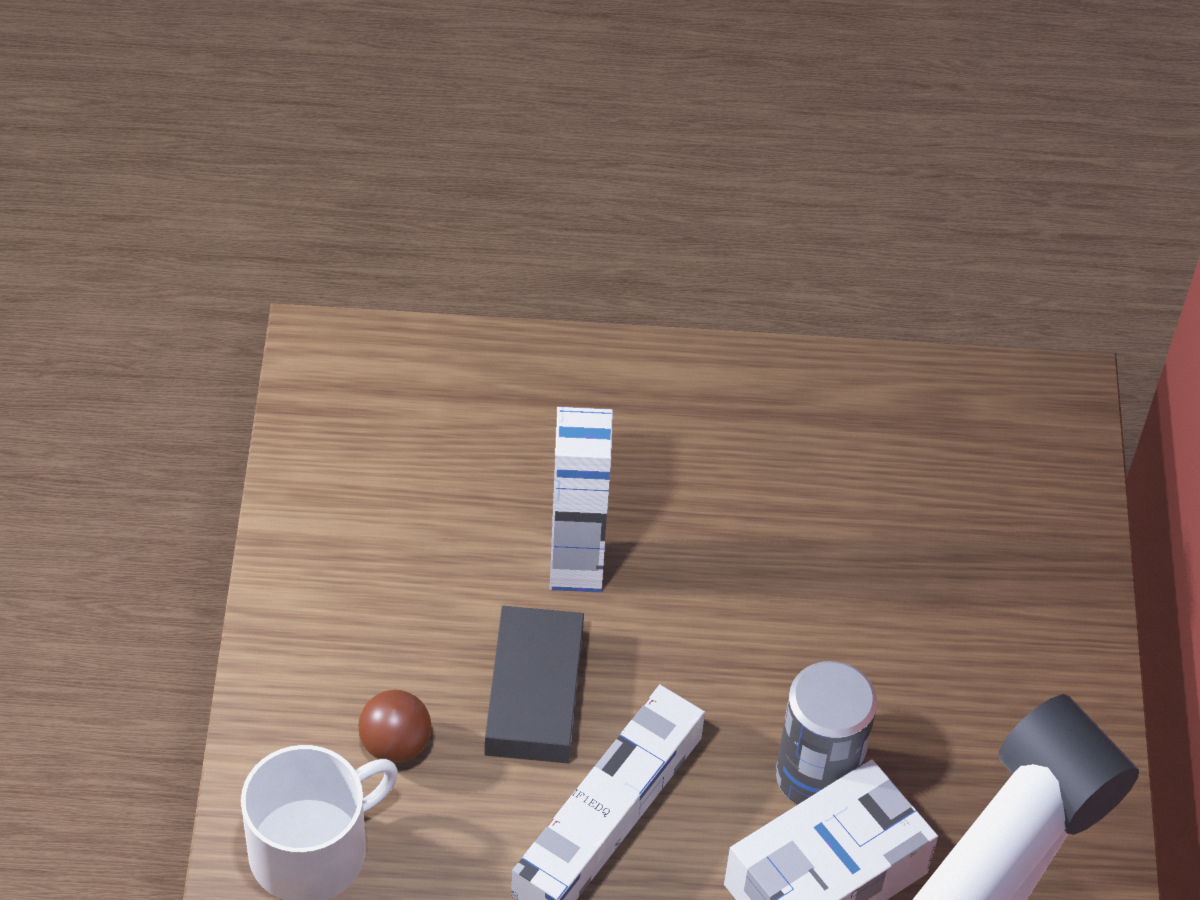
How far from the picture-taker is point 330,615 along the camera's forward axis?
7.391ft

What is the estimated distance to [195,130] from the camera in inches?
144.34

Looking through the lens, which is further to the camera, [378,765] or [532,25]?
[532,25]

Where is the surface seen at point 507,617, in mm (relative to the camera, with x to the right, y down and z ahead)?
(-74, 134, 2224)

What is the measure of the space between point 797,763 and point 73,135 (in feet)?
6.126

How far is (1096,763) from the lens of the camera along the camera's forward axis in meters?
1.734

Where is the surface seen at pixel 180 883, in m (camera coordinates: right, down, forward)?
(-0.455, 0.470, 3.021)

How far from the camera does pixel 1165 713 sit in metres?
2.382

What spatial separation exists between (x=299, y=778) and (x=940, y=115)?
6.192 ft

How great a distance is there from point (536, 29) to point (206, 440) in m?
0.807

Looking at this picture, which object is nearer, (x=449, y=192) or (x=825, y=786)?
(x=825, y=786)

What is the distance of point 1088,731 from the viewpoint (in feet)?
5.744

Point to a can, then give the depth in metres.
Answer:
(824,728), 2.067 metres

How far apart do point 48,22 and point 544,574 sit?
1.780 m

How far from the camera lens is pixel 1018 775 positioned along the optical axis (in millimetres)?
1751

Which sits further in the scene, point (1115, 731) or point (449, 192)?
point (449, 192)

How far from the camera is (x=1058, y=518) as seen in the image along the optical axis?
233.7 centimetres

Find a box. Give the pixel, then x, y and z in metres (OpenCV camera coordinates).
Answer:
[836, 845], at (0.176, 0.295, 2.078)

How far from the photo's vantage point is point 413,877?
6.946 feet
